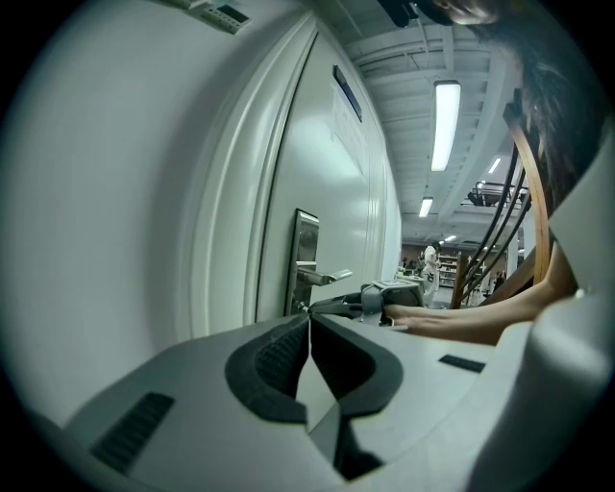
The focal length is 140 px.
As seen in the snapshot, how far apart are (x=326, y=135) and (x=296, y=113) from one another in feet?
0.393

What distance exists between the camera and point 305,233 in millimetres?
284

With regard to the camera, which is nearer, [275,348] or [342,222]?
[275,348]

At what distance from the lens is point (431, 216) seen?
3.258 meters

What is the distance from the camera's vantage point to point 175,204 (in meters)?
0.118

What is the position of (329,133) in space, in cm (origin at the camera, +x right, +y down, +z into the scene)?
(5.8, -31.4, 34.7)

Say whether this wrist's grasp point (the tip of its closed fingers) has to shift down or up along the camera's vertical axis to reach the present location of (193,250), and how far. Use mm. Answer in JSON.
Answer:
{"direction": "up", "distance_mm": 48}

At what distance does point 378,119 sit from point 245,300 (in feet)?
4.987

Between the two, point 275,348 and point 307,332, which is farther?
point 307,332

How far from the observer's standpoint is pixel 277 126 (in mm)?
212

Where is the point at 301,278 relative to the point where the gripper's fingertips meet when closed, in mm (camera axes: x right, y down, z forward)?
(-22, 12, 167)

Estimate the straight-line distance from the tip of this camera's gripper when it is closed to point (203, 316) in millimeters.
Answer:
127

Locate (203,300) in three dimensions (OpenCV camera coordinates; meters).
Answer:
(-0.112, 0.060, 0.129)

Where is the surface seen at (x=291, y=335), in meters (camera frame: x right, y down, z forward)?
(-0.011, 0.057, 0.081)

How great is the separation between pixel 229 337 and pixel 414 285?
248 millimetres

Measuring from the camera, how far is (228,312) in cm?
16.4

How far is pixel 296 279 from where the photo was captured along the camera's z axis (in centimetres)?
26.8

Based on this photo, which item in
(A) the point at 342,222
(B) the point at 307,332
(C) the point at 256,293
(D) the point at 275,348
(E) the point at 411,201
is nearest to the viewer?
(D) the point at 275,348

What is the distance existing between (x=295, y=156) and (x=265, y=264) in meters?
0.212

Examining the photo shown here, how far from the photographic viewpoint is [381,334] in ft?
0.227

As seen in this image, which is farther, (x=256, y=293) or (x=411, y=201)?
(x=411, y=201)

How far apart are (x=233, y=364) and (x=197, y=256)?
0.390 ft

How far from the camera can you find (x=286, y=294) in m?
0.267

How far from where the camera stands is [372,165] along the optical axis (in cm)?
72.3

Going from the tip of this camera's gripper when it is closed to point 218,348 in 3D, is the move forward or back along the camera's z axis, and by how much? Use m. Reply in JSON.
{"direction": "back", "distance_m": 0.055}

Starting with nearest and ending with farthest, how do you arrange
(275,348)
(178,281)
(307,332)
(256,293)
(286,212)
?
1. (275,348)
2. (307,332)
3. (178,281)
4. (256,293)
5. (286,212)

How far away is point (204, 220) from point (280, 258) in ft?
0.464
